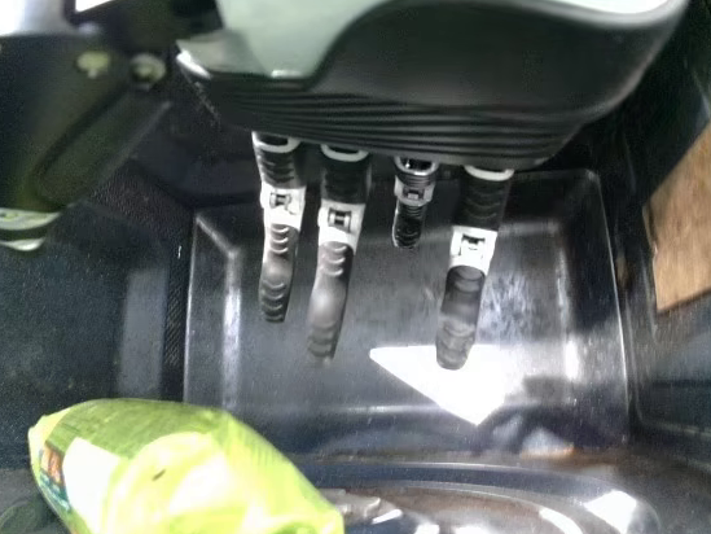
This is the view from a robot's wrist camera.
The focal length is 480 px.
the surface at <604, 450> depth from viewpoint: 0.254 metres
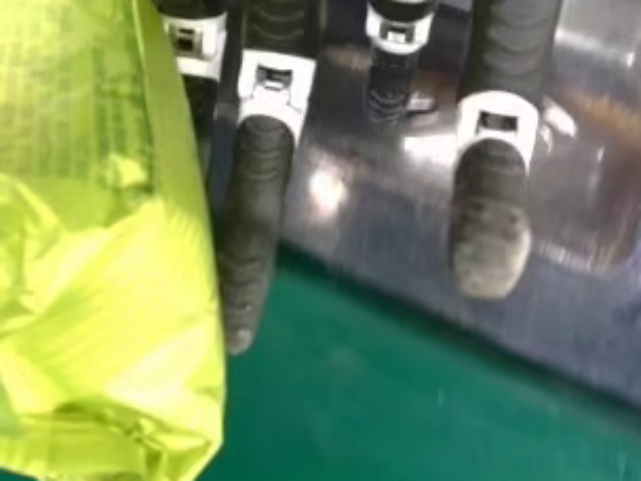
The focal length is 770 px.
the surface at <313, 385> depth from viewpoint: 0.220 metres
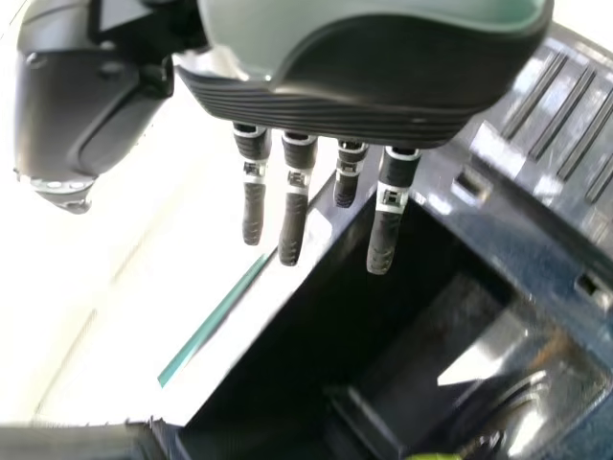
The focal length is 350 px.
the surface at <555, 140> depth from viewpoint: 0.148 metres
